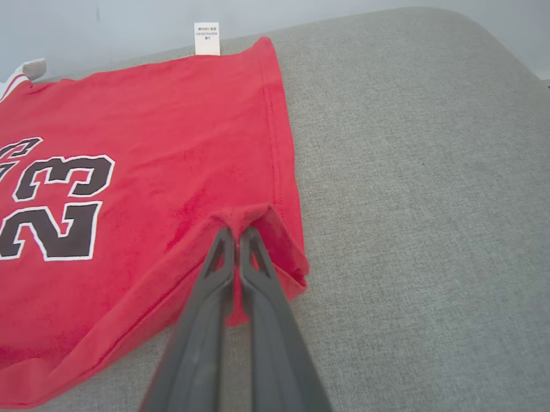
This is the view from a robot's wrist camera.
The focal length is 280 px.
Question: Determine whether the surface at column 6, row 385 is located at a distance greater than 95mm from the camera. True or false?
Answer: True

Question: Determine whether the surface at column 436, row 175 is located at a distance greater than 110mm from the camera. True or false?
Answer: True

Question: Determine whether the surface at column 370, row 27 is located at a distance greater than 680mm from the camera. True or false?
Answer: False

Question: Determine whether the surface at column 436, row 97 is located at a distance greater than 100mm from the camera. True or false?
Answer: True

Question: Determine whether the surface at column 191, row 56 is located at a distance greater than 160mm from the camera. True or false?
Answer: True

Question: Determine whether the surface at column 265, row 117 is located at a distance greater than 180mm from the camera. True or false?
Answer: True

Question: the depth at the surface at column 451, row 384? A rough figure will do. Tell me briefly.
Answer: Approximately 146mm.

